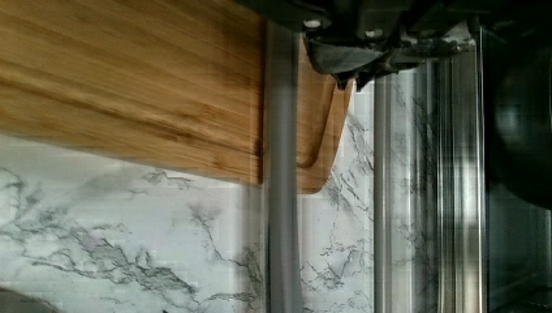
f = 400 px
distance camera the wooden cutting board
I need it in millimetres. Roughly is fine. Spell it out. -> one hundred eighty-two millimetres
